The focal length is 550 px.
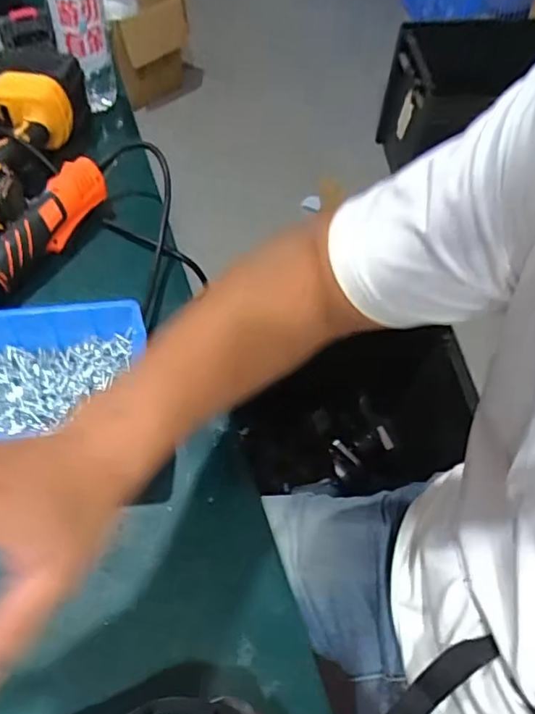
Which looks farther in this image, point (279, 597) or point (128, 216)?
point (128, 216)

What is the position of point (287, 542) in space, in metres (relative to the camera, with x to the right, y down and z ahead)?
(0.019, 0.207, 0.597)

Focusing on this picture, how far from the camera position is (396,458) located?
1.151 metres

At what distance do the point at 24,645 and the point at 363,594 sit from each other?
15.57 inches

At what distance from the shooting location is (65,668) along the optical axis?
33.5cm

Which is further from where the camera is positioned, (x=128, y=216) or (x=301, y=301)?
(x=128, y=216)

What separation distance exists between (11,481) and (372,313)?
10.16 inches

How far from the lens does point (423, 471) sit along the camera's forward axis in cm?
115.4

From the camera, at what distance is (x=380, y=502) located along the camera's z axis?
2.050 feet

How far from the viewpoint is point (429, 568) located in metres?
0.471

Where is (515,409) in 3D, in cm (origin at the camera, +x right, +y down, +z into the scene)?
(16.2, 4.0, 40.3)

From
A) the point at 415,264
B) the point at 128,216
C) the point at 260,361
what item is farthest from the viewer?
the point at 128,216

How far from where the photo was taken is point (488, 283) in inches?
13.47

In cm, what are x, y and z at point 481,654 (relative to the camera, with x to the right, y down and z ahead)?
(15.4, 22.0, 40.5)

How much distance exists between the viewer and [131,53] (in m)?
2.263

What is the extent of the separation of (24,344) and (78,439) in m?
0.239

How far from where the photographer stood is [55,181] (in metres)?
0.590

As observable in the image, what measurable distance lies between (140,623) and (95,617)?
3.3cm

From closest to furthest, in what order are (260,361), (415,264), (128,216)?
(415,264), (260,361), (128,216)

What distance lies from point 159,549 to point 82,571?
0.161 metres

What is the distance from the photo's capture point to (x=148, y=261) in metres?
0.595

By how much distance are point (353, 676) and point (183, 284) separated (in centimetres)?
42.7
